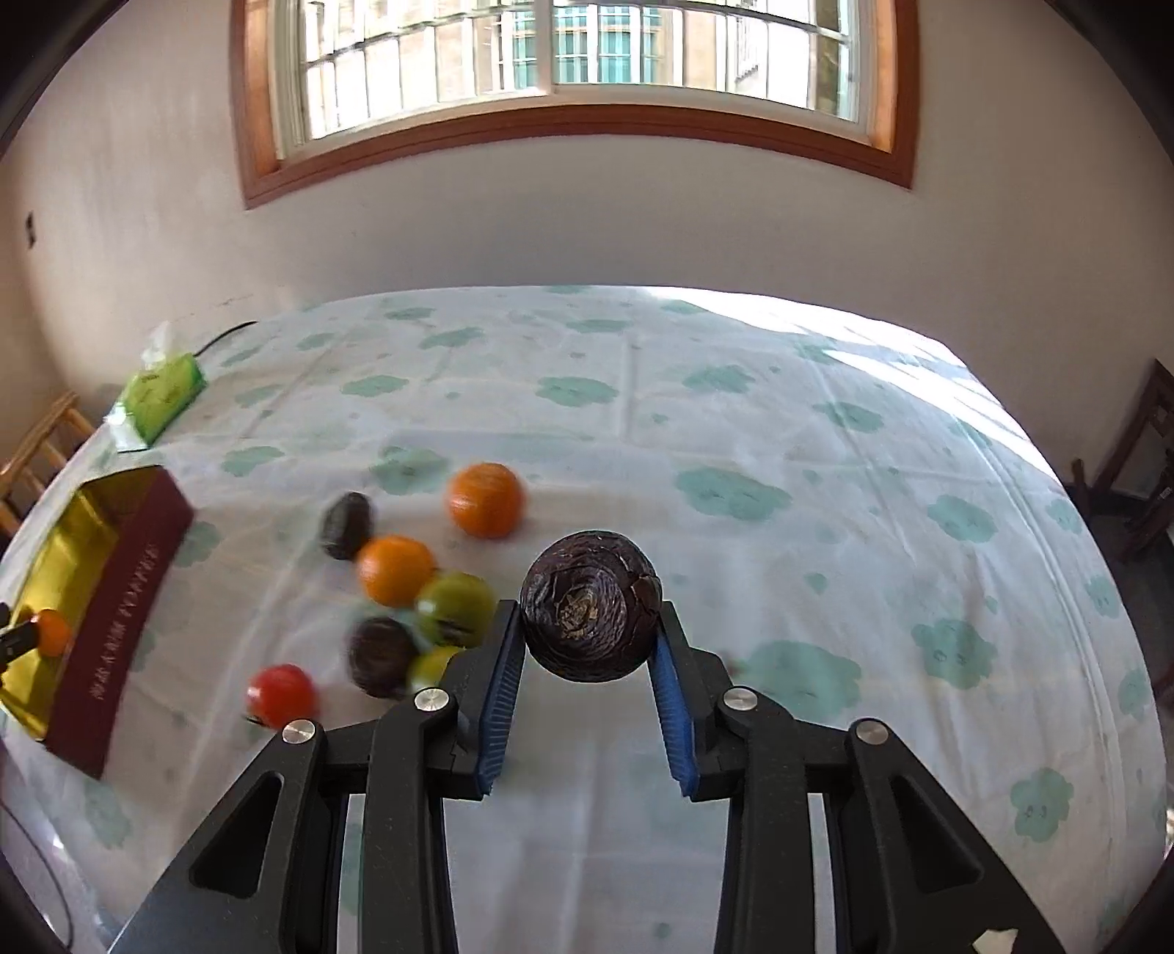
Question: Facing the same way as the lens, would the red tomato at pixel [283, 693] be off to your right or left?
Answer: left

Question: When passing the tangerine at pixel [486, 498] over to the red tomato at pixel [283, 693], does the object travel rightward in the photo?
Answer: no

Question: If both were identical tools, which would look smaller to this wrist camera, the red tomato at pixel [283, 693] or the tangerine at pixel [486, 498]?
Answer: the tangerine

